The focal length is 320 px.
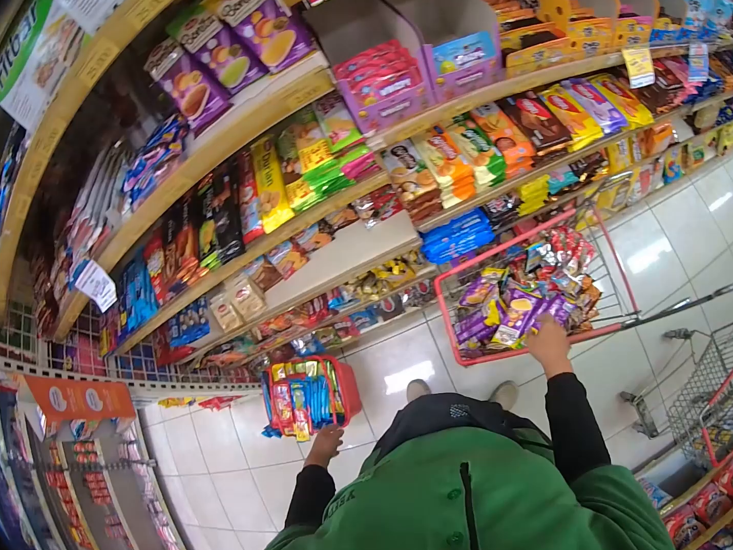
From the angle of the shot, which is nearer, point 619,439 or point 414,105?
point 414,105

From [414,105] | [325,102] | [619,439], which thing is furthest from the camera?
[619,439]

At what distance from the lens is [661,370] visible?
74.5cm

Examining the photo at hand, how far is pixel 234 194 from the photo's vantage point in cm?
52.7

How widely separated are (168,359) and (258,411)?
0.64m

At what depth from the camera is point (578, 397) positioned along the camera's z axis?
354mm

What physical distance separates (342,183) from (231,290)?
1.555 ft

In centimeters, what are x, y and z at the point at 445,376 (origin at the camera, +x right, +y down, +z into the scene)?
(29.8, 39.8, 115.9)

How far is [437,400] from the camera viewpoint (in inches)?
16.46

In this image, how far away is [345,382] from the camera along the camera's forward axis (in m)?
1.10

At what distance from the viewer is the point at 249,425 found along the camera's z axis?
1.31 meters

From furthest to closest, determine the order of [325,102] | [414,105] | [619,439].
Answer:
[619,439], [325,102], [414,105]

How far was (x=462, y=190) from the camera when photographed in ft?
1.76

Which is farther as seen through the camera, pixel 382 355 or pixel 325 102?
pixel 382 355

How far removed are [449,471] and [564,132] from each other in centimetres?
57.2

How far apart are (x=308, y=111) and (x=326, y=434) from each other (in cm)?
56.8

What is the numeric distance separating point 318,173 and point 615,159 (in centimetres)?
82.4

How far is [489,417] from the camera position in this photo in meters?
0.40

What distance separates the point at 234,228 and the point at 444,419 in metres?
0.42

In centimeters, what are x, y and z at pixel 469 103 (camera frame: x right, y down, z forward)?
(13.7, -24.2, 37.7)

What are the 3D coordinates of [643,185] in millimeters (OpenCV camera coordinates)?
(986, -329, 775)

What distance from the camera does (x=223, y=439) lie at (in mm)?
1359
